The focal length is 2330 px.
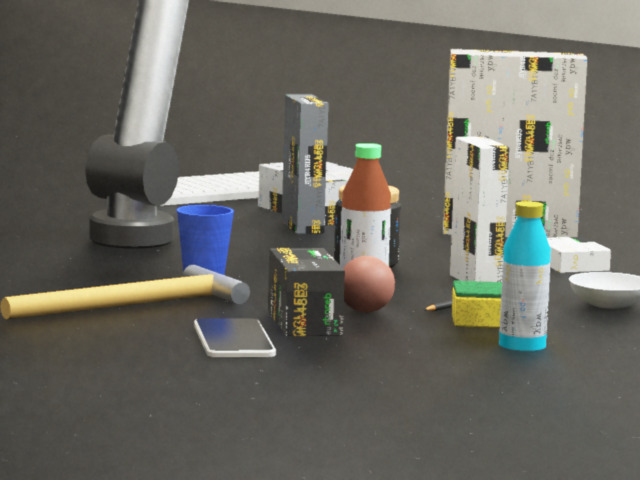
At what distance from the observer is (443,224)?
325.8cm

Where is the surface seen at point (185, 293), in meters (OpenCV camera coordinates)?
(-0.160, 0.064, 2.773)

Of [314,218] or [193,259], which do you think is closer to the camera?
[193,259]

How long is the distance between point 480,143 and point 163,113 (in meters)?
0.457

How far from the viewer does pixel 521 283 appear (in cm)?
257.3

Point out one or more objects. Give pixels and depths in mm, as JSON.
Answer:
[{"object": "cup", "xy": [205, 236], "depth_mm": 2856}, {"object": "bottle", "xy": [525, 281], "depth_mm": 2572}]

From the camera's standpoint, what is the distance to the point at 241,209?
3.370m

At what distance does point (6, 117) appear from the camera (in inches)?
164.54

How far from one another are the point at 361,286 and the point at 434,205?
75.8 cm

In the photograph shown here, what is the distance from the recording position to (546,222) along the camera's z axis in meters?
3.222

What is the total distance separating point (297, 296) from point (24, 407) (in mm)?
427

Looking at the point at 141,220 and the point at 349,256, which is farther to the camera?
the point at 141,220

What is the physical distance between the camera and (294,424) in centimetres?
226.3

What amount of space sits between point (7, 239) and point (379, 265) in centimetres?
61.8

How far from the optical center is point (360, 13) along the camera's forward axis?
6138mm

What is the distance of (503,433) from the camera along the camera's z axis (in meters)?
2.255

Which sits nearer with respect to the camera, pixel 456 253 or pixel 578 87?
pixel 456 253

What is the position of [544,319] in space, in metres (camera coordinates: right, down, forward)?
(0.250, 0.089, 2.592)
